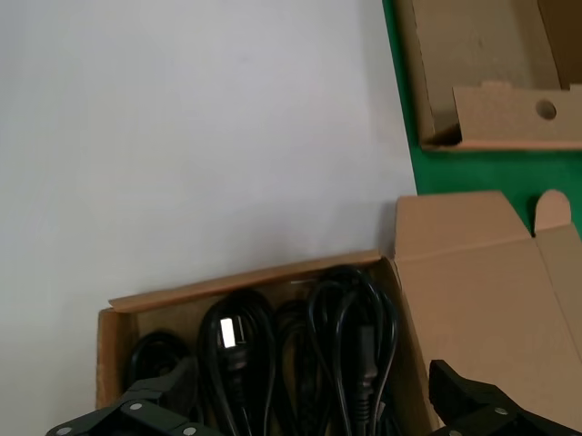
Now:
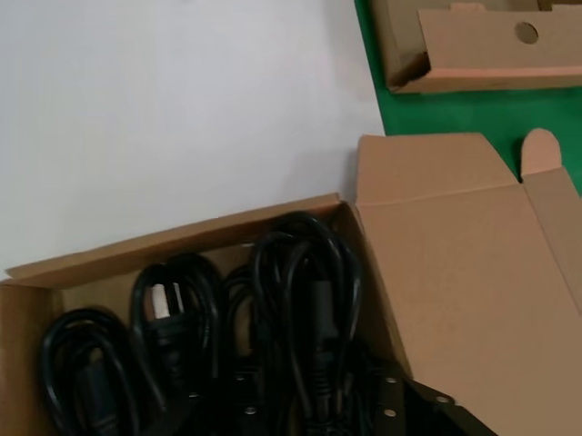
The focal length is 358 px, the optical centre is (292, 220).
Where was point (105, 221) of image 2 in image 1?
[173, 254]
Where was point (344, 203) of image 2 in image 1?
[384, 258]
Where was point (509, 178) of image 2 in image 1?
[524, 233]
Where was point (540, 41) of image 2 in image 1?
[557, 117]
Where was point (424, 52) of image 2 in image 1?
[456, 124]
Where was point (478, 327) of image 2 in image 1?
[491, 369]
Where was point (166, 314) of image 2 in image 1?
[233, 344]
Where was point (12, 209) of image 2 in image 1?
[97, 239]
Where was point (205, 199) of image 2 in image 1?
[259, 239]
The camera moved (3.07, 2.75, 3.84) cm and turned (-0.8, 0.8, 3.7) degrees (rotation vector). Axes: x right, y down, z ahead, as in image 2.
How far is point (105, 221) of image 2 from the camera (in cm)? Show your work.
Match in image 1: (173, 254)
Lens distortion: small
Without the rotation = (173, 254) rotated by (0.8, -0.8, -3.7) degrees = (170, 257)
Parallax in x = 170 − 105 = 65 px
Pixels from centre = 170 − 292 = -122 px
Depth = (focal length × move right − pixels from centre × move ahead) ÷ parallax = (358 × 3.07 − (-122) × 3.84) ÷ 65 = (1099.06 − (-468.48)) ÷ 65 = 1567.54 ÷ 65 = 24.1 cm
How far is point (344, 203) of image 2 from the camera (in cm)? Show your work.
Match in image 1: (384, 258)
Lens distortion: small
Without the rotation = (384, 258) rotated by (0.8, -0.8, -3.7) degrees = (381, 247)
Parallax in y = 247 − 203 = 44 px
Pixels from centre = 247 − 220 = 27 px
Depth = (focal length × move down − pixels from centre × move ahead) ÷ parallax = (358 × 2.75 − 27 × 3.84) ÷ 44 = (984.5 − 103.68) ÷ 44 = 880.82 ÷ 44 = 20.0 cm
